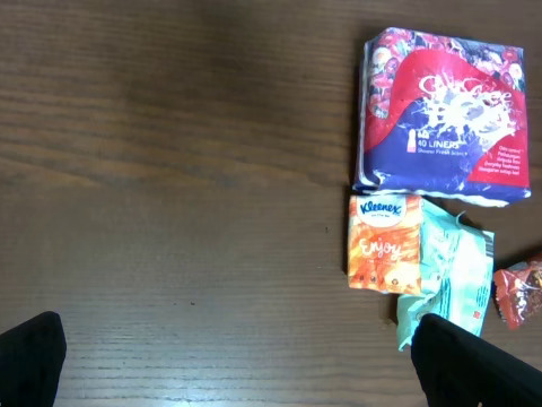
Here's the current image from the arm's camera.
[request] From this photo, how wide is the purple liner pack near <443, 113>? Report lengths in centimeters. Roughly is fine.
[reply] Looks like 13 cm.
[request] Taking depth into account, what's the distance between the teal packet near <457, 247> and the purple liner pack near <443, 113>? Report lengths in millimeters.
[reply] Around 104 mm, point to point.
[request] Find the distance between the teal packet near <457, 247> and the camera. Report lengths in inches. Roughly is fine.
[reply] Estimated at 11 in.
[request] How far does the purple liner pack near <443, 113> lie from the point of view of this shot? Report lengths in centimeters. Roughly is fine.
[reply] The camera is 26 cm from the purple liner pack near <443, 113>.
